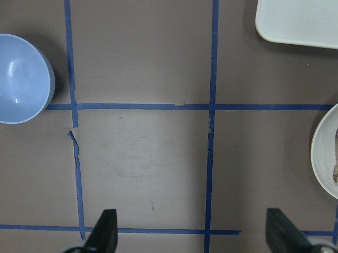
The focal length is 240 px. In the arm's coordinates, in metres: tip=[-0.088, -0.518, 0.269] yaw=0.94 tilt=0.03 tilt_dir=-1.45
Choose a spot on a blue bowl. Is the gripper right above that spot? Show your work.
Blue bowl: pixel (21, 79)
Where the gripper would land: (182, 138)
Error right in the picture ≈ -0.273 m
Error up in the picture ≈ 0.111 m
Picture right, in the arm's axes = (cos(yaw), sin(yaw)) = (cos(0.94), sin(0.94)) = (0.590, 0.808)
Picture up, in the arm's axes = (-sin(yaw), cos(yaw)) = (-0.808, 0.590)
Move = error right · picture right + error up · picture up = -0.273 · (0.590, 0.808) + 0.111 · (-0.808, 0.590) = (-0.251, -0.155) m
Target = tip + move = (-0.088, -0.518) + (-0.251, -0.155) = (-0.339, -0.673) m
Length of the move = √((-0.251)² + (-0.155)²) = 0.295 m
Lined up (within 0.02 m)? 0.295 ≥ 0.02, so no
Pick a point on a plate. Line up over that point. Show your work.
Plate: pixel (322, 158)
Where the gripper would land: (182, 138)
Error right in the picture ≈ 0.241 m
Error up in the picture ≈ -0.038 m
Picture right, in the arm's axes = (cos(yaw), sin(yaw)) = (cos(0.94), sin(0.94)) = (0.590, 0.808)
Picture up, in the arm's axes = (-sin(yaw), cos(yaw)) = (-0.808, 0.590)
Move = error right · picture right + error up · picture up = 0.241 · (0.590, 0.808) + (-0.038) · (-0.808, 0.590) = (0.173, 0.172) m
Target = tip + move = (-0.088, -0.518) + (0.173, 0.172) = (0.085, -0.346) m
Length of the move = √(0.173² + 0.172²) = 0.244 m
Already lined up (within 0.02 m)? 0.244 ≥ 0.02, so no
